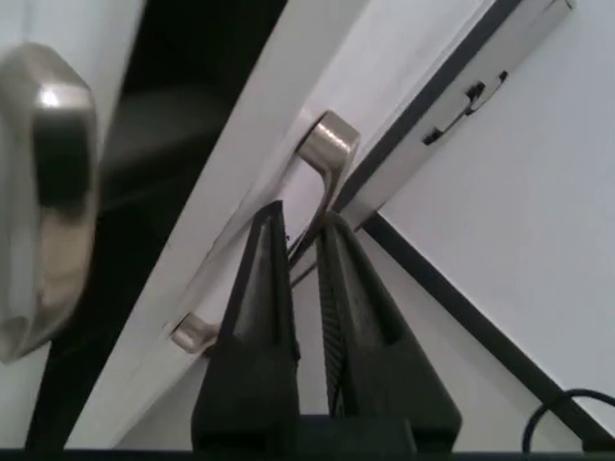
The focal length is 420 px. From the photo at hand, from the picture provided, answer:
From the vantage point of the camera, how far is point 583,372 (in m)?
1.075

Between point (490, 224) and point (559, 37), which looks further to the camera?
point (490, 224)

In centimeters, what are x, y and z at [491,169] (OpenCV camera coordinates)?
(41.8, -14.0, 100.2)

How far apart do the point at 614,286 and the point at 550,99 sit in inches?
17.22

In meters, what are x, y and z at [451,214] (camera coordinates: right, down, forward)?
(0.354, -0.040, 1.079)

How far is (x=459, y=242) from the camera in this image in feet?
3.597

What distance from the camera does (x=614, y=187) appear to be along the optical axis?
914 millimetres

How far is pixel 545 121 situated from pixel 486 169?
14.9cm

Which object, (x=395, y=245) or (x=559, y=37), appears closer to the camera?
(x=559, y=37)

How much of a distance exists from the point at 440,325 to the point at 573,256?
0.345 meters

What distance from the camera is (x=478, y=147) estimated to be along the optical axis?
0.995 meters

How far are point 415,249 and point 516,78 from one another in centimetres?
46.2

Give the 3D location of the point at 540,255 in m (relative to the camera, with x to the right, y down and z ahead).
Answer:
(0.537, 0.059, 1.022)

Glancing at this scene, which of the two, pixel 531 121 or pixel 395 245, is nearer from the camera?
pixel 531 121

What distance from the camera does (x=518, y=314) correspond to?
1094 mm

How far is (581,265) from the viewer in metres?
0.992

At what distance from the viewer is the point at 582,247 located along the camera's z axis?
3.210 ft

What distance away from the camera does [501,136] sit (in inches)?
38.06

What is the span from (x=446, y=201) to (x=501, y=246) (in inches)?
6.59

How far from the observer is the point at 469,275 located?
3.665ft

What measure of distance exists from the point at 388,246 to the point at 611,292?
500 millimetres
